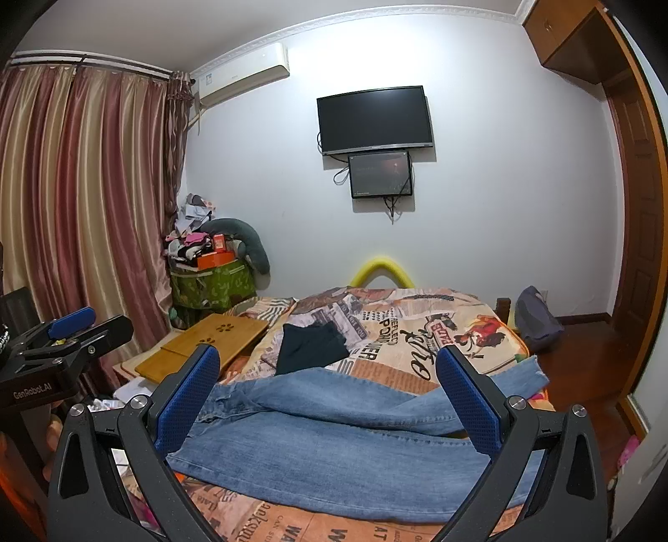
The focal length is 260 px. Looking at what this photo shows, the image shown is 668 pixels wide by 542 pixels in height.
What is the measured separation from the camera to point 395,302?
0.932 m

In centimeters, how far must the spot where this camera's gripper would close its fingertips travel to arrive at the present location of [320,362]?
49.7

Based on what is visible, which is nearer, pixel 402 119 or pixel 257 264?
pixel 402 119

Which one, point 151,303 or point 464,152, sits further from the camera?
point 151,303

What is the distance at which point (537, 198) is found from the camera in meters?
1.260

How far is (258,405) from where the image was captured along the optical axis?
0.427 m

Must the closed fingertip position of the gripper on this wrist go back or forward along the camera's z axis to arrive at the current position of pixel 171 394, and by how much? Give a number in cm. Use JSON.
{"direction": "back", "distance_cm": 5.4}

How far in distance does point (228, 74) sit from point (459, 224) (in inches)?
83.57

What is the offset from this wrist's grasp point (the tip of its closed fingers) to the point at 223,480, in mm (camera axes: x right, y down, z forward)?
(-136, 232, 112)

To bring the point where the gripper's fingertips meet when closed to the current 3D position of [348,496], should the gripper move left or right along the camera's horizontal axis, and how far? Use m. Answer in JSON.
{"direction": "right", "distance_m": 0.025}

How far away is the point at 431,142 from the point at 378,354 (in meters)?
1.375

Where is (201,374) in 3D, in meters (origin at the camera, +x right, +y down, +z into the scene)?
(-0.053, 0.041, 0.094)

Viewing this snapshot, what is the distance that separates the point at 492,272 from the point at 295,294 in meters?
1.493

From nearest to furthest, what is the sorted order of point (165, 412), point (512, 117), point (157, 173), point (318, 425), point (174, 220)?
point (165, 412)
point (318, 425)
point (512, 117)
point (157, 173)
point (174, 220)

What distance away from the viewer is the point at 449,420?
35.1cm

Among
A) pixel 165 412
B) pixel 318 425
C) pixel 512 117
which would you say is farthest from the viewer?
pixel 512 117

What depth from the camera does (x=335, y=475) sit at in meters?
0.260

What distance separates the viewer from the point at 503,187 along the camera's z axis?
1331 millimetres

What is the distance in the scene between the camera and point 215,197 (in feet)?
6.546

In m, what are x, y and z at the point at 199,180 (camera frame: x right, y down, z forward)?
(-1.135, -0.868, 2.002)

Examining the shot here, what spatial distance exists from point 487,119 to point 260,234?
1.888 m

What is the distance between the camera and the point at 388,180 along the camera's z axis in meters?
1.504

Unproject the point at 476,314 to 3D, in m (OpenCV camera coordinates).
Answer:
(0.502, 0.124, 0.754)

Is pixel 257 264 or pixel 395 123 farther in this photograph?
pixel 257 264

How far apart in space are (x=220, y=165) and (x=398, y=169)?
4.733 feet

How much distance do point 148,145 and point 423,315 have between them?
2.269 metres

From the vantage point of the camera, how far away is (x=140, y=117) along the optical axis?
1.382 m
